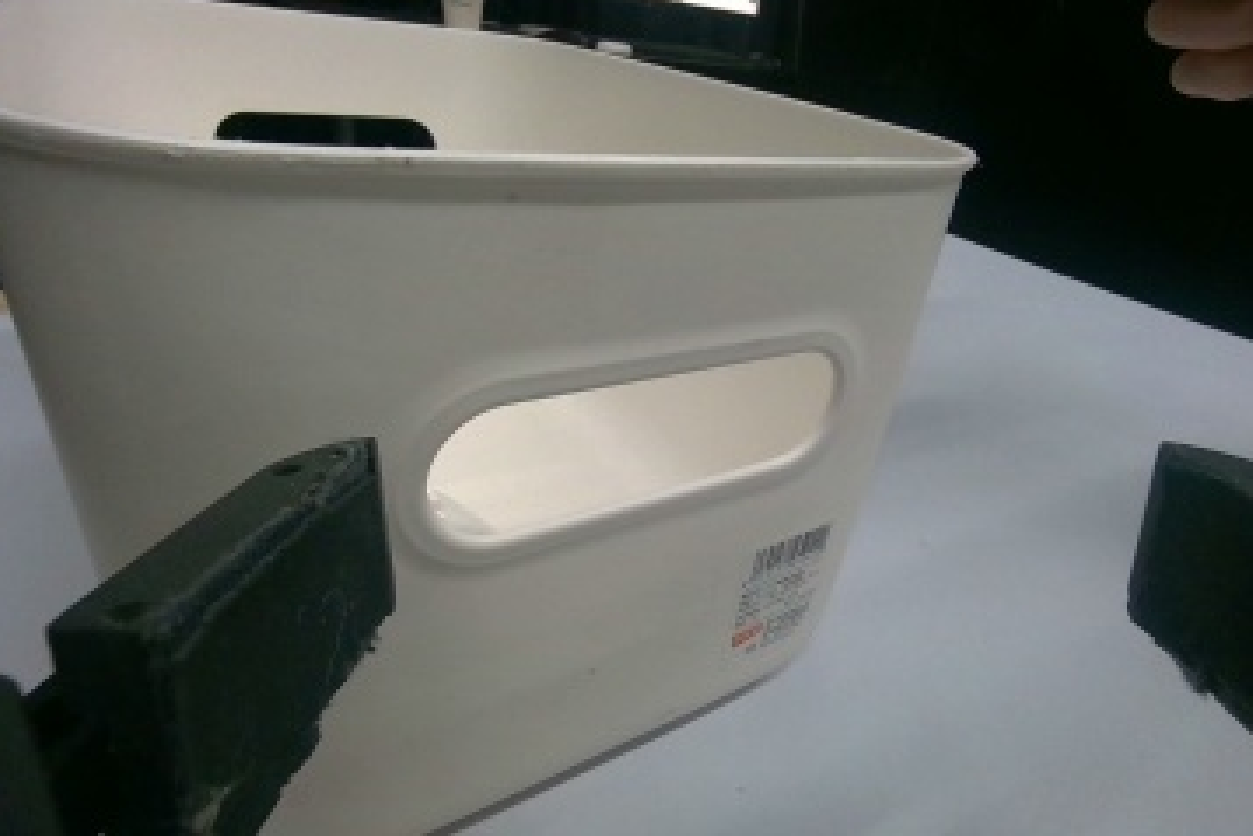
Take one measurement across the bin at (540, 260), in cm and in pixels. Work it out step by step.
True size: about 16.5 cm
Edge pixels: (38, 393), (862, 487)
Size in the image = sqrt((862 - 38)^2 + (487 - 393)^2) = 829 px
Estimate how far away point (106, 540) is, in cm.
10.3
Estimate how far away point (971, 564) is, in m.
0.29
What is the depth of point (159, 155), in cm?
8.7
